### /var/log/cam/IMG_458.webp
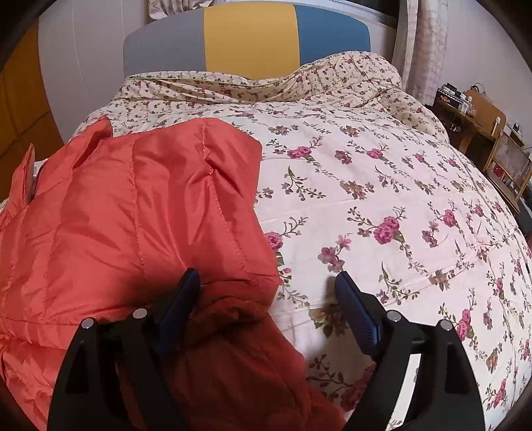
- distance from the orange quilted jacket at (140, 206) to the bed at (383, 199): 20 cm
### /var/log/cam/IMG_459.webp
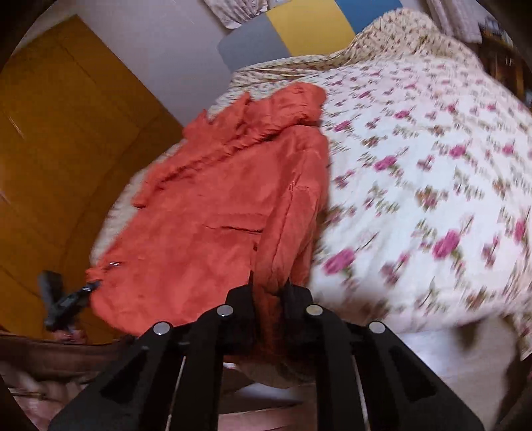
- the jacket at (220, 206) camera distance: 26 cm
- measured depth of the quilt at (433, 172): 16 cm
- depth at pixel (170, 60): 116 cm
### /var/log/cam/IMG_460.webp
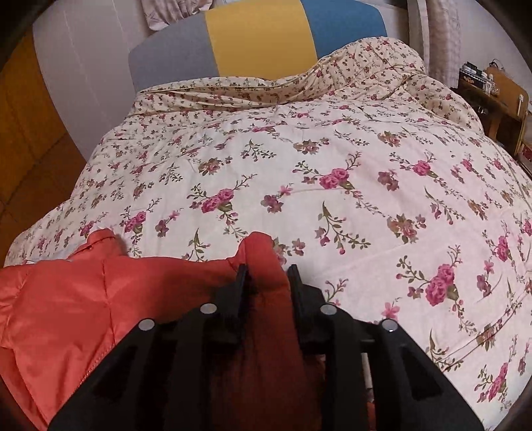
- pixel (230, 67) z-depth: 59 cm
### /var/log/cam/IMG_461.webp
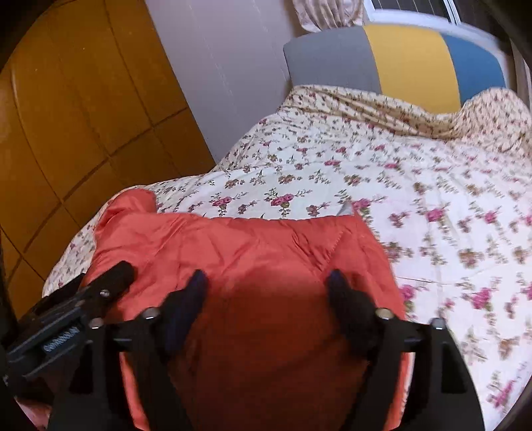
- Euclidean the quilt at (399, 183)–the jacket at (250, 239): 21 cm
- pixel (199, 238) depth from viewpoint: 14 cm
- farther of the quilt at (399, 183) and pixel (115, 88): pixel (115, 88)
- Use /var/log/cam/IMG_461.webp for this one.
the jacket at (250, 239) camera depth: 14 cm
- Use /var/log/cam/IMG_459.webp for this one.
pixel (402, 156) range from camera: 20 cm
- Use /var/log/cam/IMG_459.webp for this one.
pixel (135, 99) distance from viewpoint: 133 cm
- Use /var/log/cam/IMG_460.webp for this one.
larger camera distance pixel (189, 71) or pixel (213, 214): pixel (189, 71)
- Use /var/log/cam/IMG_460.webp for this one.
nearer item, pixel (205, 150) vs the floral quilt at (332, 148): the floral quilt at (332, 148)
